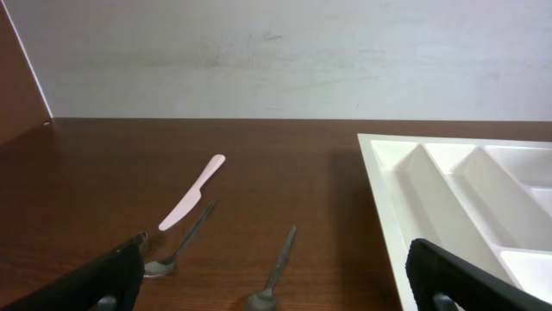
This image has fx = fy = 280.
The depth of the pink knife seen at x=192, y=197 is 381 mm.
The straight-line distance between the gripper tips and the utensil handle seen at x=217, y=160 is 376 mm.
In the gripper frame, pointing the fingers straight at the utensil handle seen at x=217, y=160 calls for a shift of 97 mm to the left and 135 mm down.
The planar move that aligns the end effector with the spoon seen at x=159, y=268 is 117 mm to the left and 152 mm down.
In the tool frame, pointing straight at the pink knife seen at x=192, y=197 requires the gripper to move down.
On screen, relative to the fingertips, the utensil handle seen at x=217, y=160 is higher.
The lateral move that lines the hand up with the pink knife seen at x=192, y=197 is 115 mm to the left.
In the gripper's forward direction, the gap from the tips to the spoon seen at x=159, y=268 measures 130 mm.
